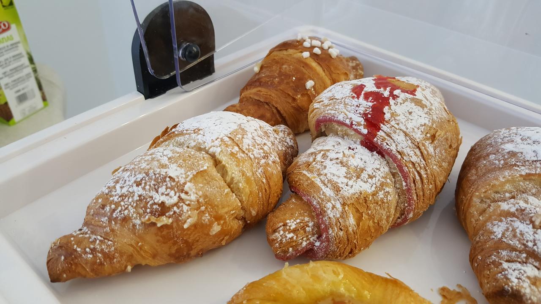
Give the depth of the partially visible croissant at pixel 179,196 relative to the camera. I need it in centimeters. Around 31 cm
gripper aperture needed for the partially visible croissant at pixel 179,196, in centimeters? Around 6 cm
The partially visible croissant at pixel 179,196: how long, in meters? Around 0.15 m
